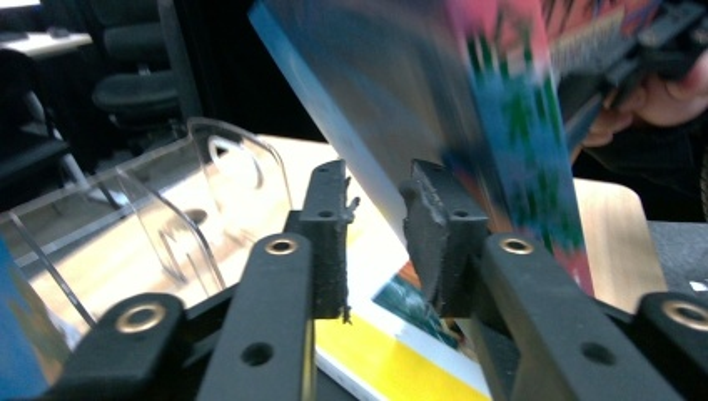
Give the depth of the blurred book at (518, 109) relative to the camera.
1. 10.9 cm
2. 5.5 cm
1. 10.9 cm
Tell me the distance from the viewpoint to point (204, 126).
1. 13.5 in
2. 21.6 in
1. 13.5 in
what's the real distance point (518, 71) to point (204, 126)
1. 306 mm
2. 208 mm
1. 306 mm
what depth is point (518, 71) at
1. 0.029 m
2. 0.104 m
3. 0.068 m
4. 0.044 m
2. 0.104 m
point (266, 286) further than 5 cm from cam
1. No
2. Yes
2. Yes
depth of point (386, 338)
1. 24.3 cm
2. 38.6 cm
1. 24.3 cm
